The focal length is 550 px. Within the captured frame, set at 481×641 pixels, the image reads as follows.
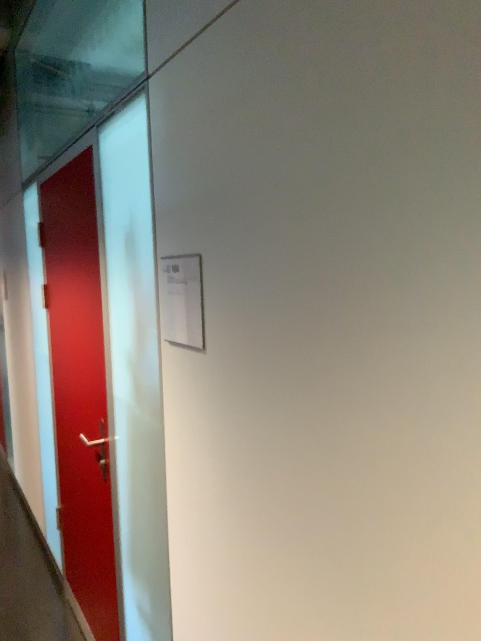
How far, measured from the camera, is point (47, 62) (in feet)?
10.9

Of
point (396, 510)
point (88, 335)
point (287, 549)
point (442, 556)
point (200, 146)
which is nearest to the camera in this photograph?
point (442, 556)

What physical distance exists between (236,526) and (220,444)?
0.55ft

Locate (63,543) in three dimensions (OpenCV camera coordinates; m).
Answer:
(-0.87, 1.10, 2.70)

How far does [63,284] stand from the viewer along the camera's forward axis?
2.45m

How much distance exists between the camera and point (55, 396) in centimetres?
276

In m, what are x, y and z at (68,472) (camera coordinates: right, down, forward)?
(-0.78, 0.69, 2.50)

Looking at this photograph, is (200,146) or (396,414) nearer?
(396,414)

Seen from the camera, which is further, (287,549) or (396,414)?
(287,549)

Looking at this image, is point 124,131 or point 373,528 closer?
point 373,528

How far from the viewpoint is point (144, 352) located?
1569mm

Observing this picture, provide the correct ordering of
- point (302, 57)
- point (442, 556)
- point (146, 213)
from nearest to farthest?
point (442, 556) → point (302, 57) → point (146, 213)

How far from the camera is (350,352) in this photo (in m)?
0.79

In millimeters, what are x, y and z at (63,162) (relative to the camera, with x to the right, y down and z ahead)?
(-747, -668, 2304)

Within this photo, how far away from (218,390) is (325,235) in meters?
0.48

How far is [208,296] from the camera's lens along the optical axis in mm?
1171

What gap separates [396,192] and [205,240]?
550mm

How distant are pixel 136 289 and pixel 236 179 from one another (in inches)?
24.7

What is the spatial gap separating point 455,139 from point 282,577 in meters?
0.79

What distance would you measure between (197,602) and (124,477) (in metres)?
0.54

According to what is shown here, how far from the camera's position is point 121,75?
10.9 feet

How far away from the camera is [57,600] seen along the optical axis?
2.81 metres

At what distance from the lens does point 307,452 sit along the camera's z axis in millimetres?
902
